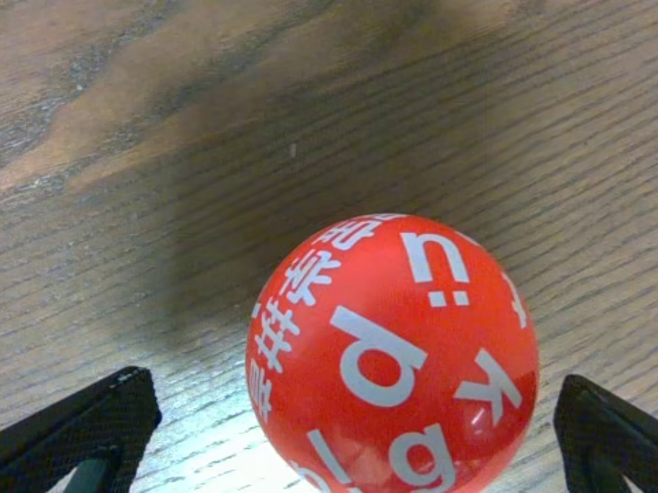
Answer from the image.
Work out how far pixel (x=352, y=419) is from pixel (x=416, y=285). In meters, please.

about 0.025m

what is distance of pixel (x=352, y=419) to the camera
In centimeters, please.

about 7.2cm

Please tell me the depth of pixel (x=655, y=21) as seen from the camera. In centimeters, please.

about 13.3cm

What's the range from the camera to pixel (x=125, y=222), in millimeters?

about 133mm

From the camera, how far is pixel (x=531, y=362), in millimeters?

about 82mm

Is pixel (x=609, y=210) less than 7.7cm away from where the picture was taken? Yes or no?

no

